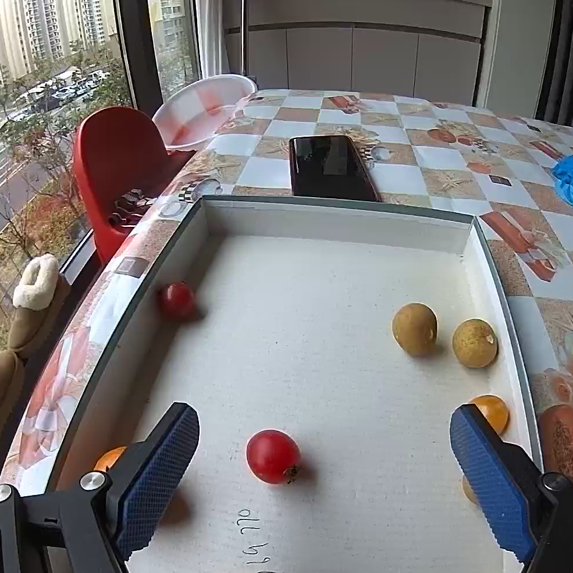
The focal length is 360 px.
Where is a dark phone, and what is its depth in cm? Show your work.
Pixel: (327, 167)
Endpoints: (290, 168), (366, 168)
Apparent span = 366 - 290 = 76 px
Physical span ≈ 7.7 cm
Depth = focal length · physical span / apparent span = 360 · 7.7 / 76 = 36.5 cm
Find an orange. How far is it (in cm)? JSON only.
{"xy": [493, 406], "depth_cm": 15.6}
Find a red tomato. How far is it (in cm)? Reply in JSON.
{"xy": [273, 456], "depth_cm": 13.9}
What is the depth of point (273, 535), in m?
0.13
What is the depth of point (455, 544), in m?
0.13
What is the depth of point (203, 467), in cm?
15.3
